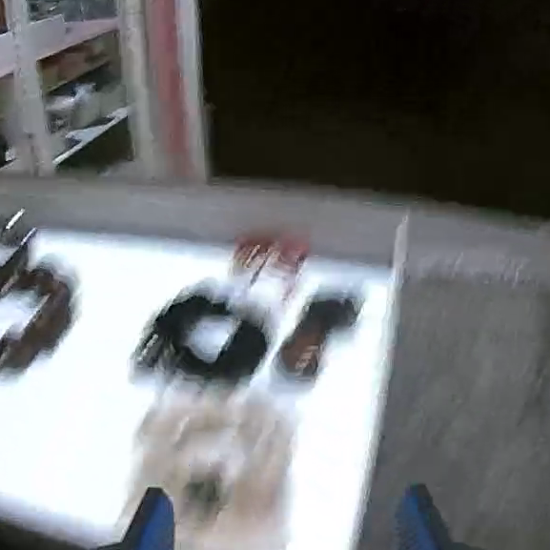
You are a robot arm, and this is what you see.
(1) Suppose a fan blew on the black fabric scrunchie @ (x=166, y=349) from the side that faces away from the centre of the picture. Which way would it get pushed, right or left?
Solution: right
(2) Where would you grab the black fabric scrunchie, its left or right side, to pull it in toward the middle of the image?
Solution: right
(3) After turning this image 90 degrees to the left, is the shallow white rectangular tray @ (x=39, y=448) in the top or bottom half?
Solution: bottom
